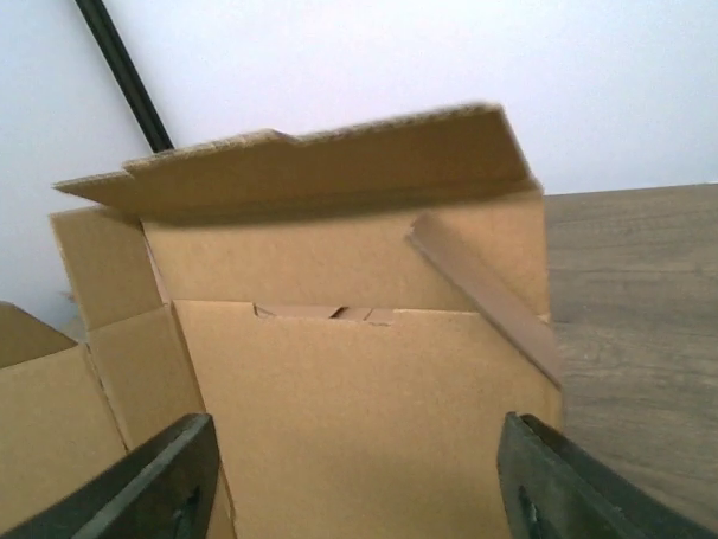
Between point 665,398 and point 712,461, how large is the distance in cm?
4.6

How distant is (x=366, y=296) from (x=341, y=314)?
1.4 centimetres

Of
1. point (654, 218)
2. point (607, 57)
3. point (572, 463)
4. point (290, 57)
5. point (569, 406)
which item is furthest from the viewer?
point (290, 57)

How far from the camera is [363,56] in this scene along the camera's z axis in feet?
2.029

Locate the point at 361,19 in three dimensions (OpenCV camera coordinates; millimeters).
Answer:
(4, -319, 590)

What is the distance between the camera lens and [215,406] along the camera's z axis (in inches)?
8.28

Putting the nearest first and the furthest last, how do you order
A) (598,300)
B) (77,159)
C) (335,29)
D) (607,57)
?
(598,300), (607,57), (335,29), (77,159)

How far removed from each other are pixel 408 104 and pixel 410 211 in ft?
1.773

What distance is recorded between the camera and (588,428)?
289mm

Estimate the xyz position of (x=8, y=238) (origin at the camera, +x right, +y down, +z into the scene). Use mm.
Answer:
(-523, -46, 675)

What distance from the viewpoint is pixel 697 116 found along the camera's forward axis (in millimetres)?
493

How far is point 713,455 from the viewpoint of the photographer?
10.01 inches

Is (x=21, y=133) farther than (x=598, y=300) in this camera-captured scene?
Yes

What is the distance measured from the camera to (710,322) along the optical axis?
0.331 meters

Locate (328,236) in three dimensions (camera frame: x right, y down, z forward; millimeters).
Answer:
(-10, -11, 150)

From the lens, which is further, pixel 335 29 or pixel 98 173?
pixel 98 173

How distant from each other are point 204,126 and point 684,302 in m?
0.756

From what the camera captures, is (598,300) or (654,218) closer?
(598,300)

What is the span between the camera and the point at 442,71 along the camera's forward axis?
22.98 inches

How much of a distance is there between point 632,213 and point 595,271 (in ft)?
0.358

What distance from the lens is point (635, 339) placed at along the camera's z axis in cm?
33.8

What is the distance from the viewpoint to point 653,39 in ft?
1.551

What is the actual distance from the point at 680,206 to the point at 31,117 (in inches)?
34.47
